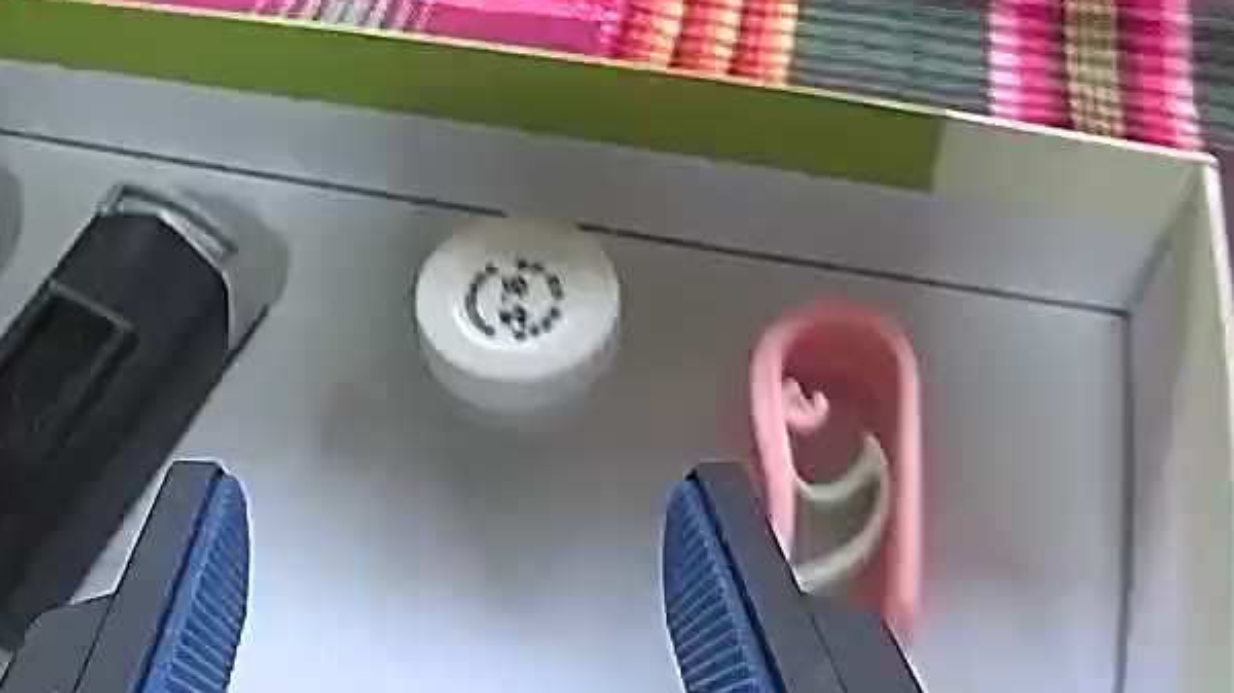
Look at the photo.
A grasp on the cap requires a jaw opening of about 2.7 centimeters.
Relative to the camera, the cap sits at a depth of 16.2 centimeters.
Relative to the camera, the clip sits at a depth of 15.0 centimeters.
